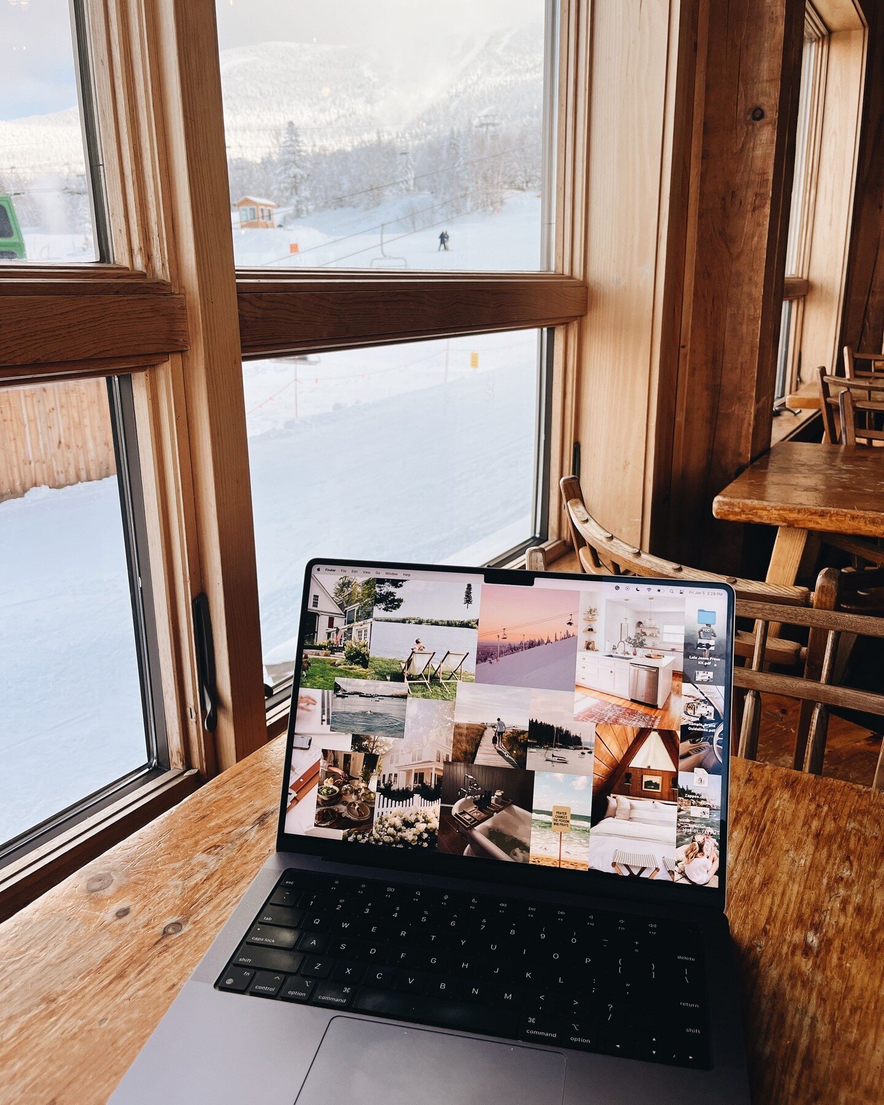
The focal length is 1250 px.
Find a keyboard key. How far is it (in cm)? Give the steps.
Pixel: (436, 1011)
Edges: (356, 998), (515, 1027)
Size in the image = sqrt((515 - 356)^2 + (1027 - 998)^2) = 162 px
Real size ≈ 9.1 cm
Depth = focal length * real size / size in the image = 1250 * 9.1 / 162 = 70.2 cm
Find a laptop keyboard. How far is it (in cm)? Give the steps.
Pixel: (480, 966)
Edges: (248, 933), (703, 999)
Size in the image = sqrt((703 - 248)^2 + (999 - 933)^2) = 460 px
Real size ≈ 26.7 cm
Depth = focal length * real size / size in the image = 1250 * 26.7 / 460 = 72.6 cm
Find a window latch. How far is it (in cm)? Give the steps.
Pixel: (205, 661)
Edges: (200, 591), (211, 732)
Size in the image = sqrt((211 - 200)^2 + (732 - 591)^2) = 141 px
Real size ≈ 12.8 cm
Depth = focal length * real size / size in the image = 1250 * 12.8 / 141 = 113.5 cm
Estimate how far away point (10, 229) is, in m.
0.948
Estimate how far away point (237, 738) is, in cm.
114.6
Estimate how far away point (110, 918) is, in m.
0.787
